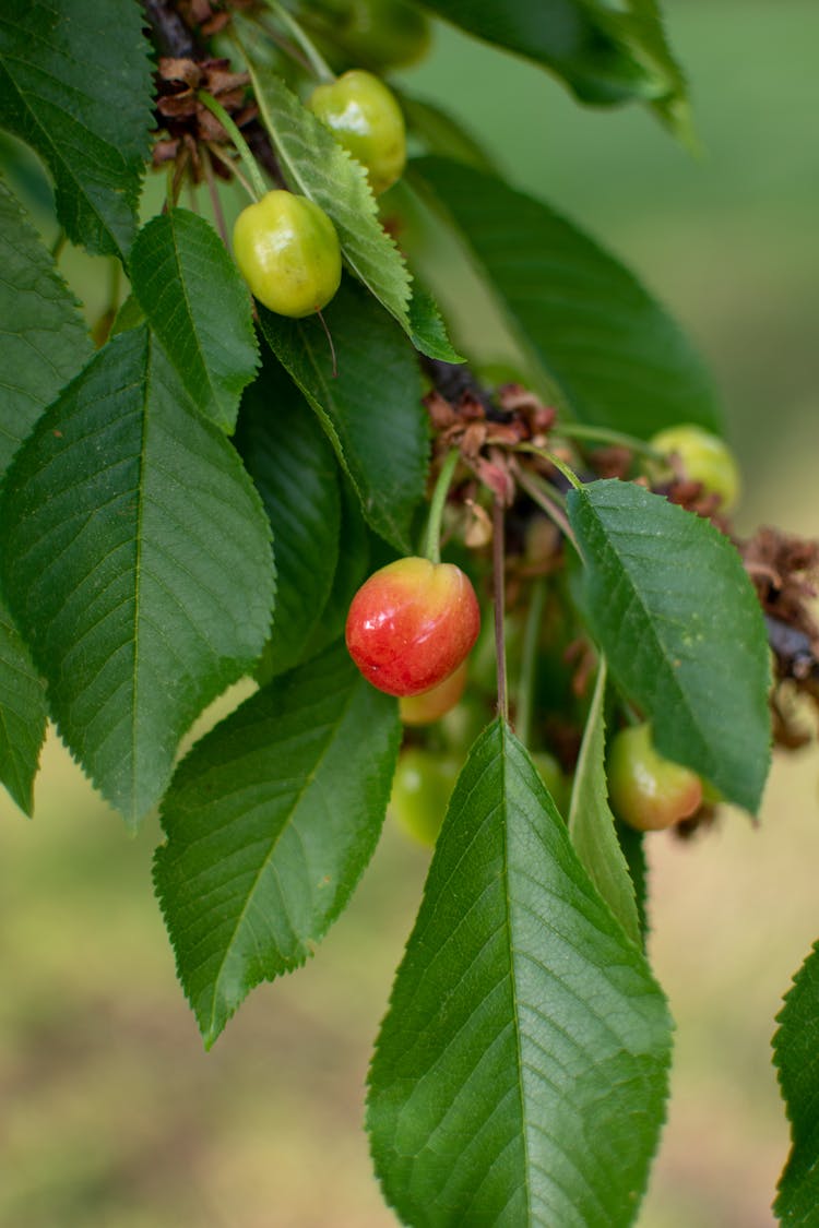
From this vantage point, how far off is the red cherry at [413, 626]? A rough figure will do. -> 270 millimeters
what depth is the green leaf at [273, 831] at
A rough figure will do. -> 291 millimeters
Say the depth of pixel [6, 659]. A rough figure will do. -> 264 millimeters
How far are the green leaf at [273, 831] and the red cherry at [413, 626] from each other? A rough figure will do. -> 43 millimeters
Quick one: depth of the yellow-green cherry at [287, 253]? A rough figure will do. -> 263 millimeters
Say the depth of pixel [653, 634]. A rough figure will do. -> 259 millimeters
